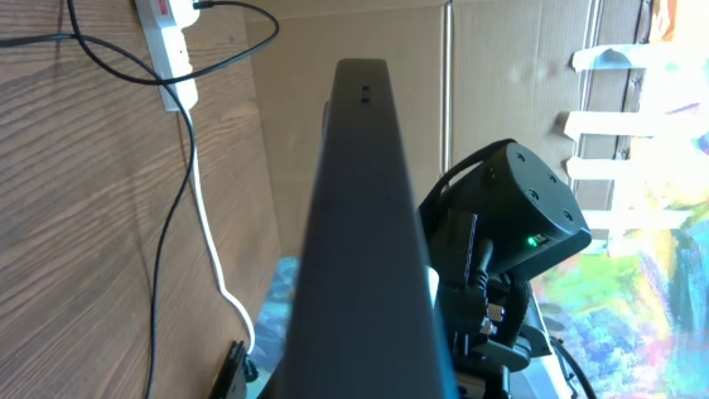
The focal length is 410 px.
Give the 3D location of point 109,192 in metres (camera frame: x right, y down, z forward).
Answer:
(-0.246, -0.007, 0.400)

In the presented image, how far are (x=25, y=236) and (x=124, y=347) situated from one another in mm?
166

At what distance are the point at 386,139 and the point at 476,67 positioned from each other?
0.89 m

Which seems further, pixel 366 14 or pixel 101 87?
pixel 366 14

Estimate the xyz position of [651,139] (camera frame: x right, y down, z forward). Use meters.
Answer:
(0.668, -0.135, 0.941)

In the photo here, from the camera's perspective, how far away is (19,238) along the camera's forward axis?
0.970 ft

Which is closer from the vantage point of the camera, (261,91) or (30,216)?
(30,216)

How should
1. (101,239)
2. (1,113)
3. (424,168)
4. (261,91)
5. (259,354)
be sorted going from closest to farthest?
(1,113) < (101,239) < (261,91) < (424,168) < (259,354)

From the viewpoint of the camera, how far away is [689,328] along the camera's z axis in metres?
1.14

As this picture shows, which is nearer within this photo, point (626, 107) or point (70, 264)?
point (70, 264)

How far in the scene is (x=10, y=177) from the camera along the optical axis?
29.1 cm

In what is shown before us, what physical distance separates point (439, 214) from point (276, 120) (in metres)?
0.78

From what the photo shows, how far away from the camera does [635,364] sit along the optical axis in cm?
119.8

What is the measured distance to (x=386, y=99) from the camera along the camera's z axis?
0.11m

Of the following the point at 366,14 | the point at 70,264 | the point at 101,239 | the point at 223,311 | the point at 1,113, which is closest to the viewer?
the point at 1,113

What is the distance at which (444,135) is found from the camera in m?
0.96

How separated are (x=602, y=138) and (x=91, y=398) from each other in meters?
1.04

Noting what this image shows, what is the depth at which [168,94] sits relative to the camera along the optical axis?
0.51 meters

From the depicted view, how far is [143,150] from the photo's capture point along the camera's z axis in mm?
464

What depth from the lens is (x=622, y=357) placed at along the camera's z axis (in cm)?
119.5

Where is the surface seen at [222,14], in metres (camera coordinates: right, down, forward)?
(-0.243, -0.340, 0.738)

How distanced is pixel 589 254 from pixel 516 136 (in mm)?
380

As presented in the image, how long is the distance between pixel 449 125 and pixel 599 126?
33.2 centimetres
